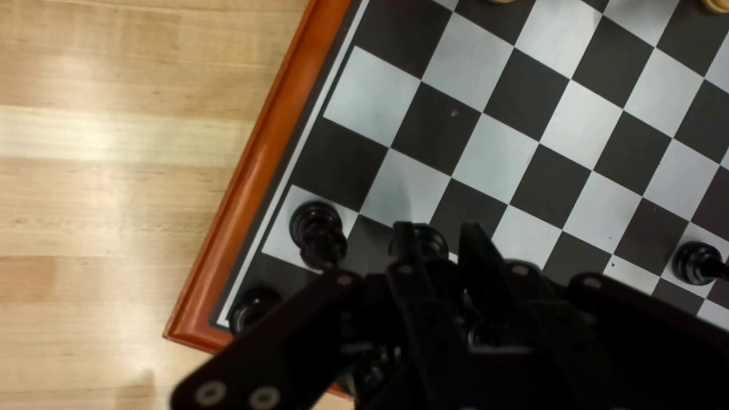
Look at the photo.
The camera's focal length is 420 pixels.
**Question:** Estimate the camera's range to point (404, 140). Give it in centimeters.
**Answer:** Maybe 23 cm.

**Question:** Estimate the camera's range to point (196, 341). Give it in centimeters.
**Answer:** Maybe 23 cm.

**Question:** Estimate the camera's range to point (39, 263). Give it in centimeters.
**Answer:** Maybe 22 cm.

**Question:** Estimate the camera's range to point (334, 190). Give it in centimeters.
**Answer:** Maybe 23 cm.

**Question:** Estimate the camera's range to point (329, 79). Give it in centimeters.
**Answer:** Maybe 22 cm.

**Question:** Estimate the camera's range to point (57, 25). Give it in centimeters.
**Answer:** Maybe 21 cm.

